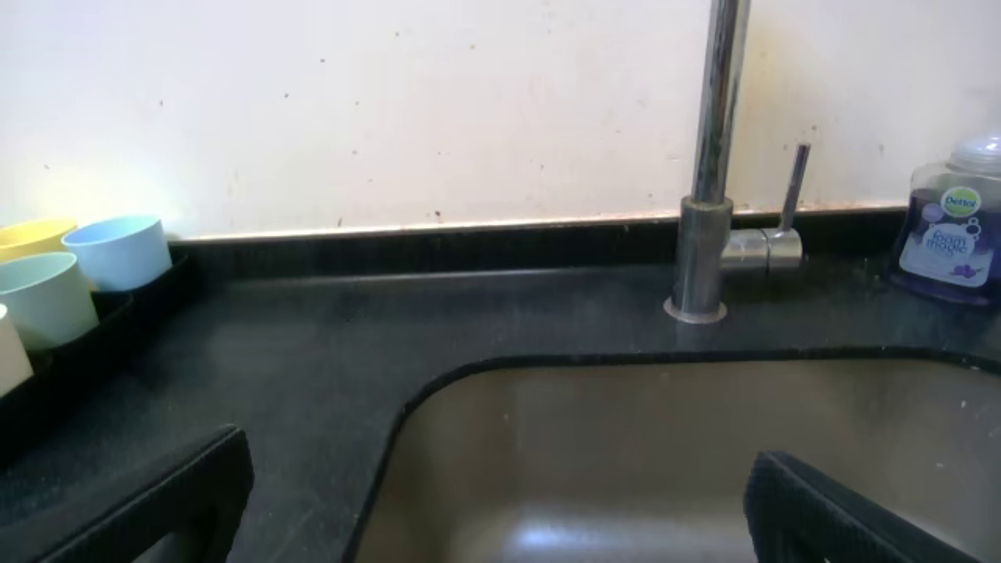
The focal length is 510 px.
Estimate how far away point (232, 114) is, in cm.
46.8
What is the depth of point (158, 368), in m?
0.414
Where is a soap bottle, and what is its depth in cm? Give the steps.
Location: (947, 257)
Edges: (943, 161), (943, 297)
Size in the image = 297 − 161 = 136 px
Physical size ≈ 10.8 cm
Depth = focal length × physical size / size in the image = 510 × 10.8 / 136 = 40.5 cm
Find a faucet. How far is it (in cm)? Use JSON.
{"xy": [717, 251], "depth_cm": 38.2}
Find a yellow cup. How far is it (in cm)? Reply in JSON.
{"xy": [33, 236], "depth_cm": 48.9}
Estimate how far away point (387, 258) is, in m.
0.510
